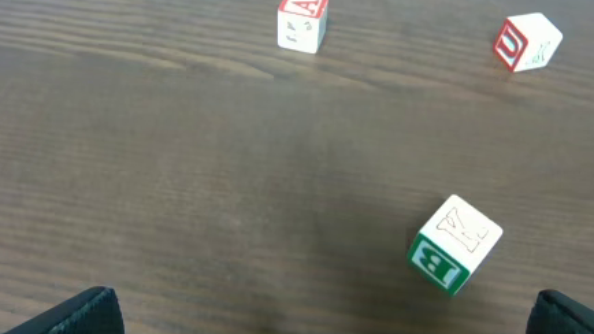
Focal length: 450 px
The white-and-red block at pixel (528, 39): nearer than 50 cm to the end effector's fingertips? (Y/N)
Y
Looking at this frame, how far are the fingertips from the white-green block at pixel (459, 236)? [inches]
Around 5.1 in
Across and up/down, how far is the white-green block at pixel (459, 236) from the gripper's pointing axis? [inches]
Right 2.6 in; down 2.1 in
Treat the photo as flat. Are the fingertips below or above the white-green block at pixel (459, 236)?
Below
